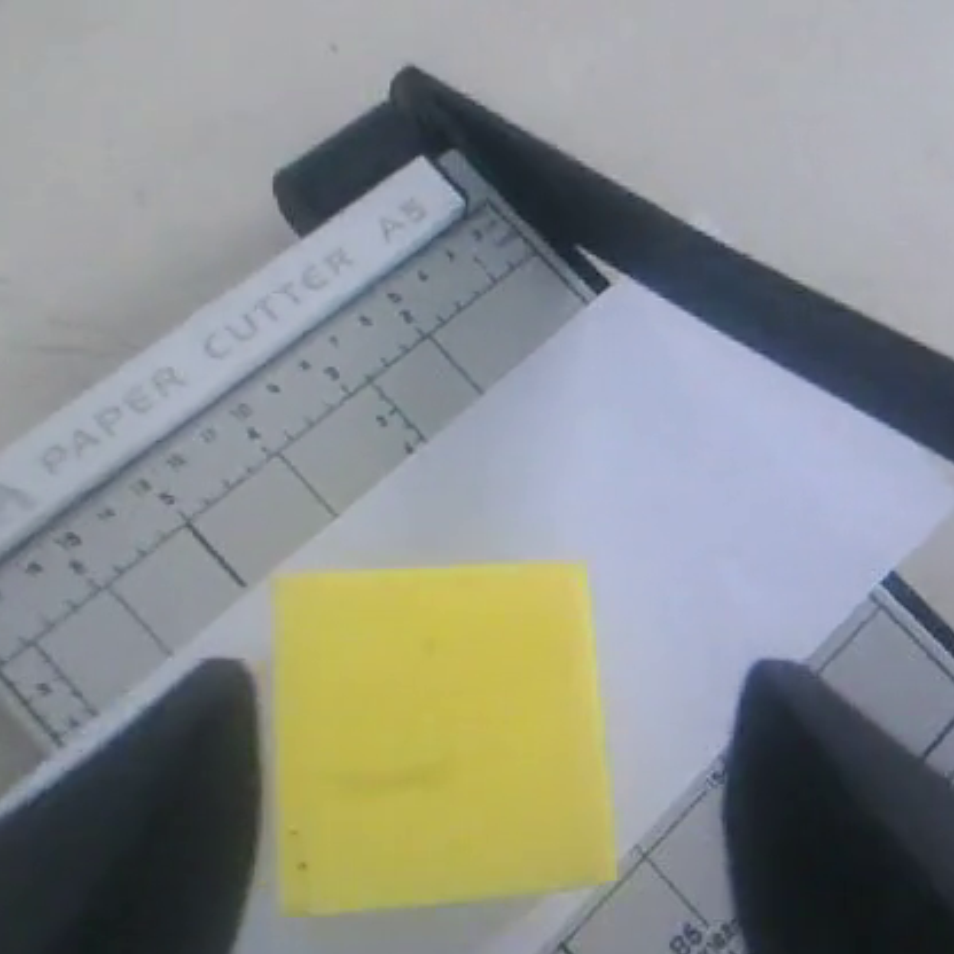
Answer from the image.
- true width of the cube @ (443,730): 6.1 cm.
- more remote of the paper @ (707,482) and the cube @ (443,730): The paper.
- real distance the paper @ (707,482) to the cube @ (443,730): 11.2 cm.
